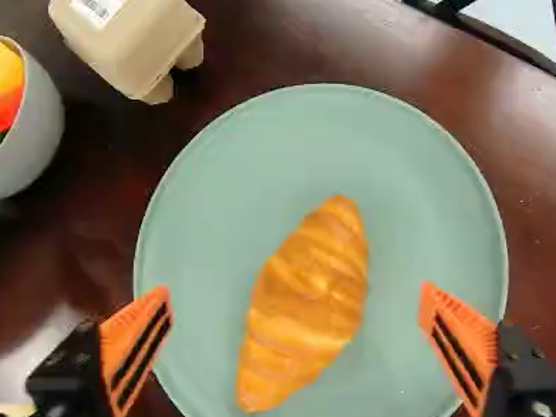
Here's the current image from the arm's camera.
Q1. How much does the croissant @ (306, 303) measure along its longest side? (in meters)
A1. 0.124 m.

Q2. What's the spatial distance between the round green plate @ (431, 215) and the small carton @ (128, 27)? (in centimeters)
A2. 27.1 cm.

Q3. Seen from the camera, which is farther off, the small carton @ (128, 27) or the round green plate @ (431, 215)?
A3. The small carton.

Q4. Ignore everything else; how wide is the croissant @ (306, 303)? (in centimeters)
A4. 6.6 cm.

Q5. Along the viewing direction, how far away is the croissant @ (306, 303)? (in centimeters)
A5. 19.0 cm.

